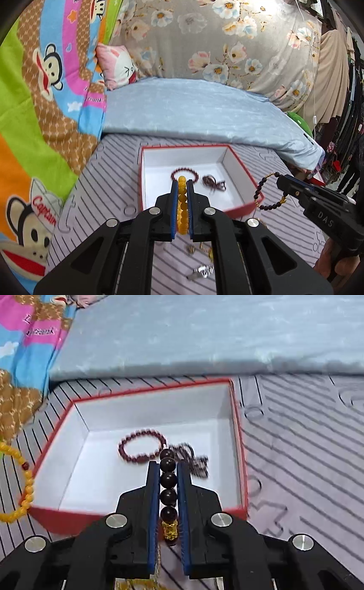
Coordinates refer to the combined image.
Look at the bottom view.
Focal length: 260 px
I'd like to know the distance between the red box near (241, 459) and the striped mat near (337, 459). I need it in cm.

The estimated distance from the striped mat near (337, 459) to the red box near (241, 459) is 13.8cm.

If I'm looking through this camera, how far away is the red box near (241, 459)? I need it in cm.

Looking through the camera, the red box near (241, 459) is about 23.4cm away.

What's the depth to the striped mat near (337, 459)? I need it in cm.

The camera sees the striped mat near (337, 459) at a depth of 27.6cm.

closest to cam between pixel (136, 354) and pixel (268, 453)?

Of pixel (136, 354) and pixel (268, 453), the one in front from the camera's view is pixel (268, 453).

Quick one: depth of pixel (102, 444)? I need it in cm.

The distance between the lens and pixel (102, 444) is 37.7cm.

